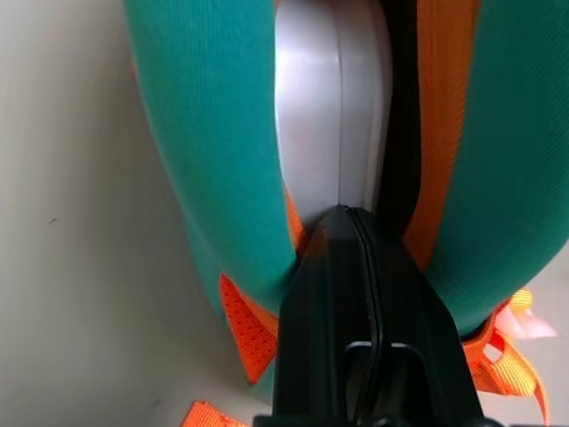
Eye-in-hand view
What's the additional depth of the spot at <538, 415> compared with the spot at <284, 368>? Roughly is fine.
around 15 cm
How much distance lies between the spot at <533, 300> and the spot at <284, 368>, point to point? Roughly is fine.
around 23 cm
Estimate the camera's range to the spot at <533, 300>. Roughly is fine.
around 26 cm
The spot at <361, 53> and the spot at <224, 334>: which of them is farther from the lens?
the spot at <224, 334>
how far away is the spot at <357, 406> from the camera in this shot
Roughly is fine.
around 8 cm
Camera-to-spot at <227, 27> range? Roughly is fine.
around 7 cm
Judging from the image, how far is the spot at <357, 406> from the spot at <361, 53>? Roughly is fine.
around 8 cm
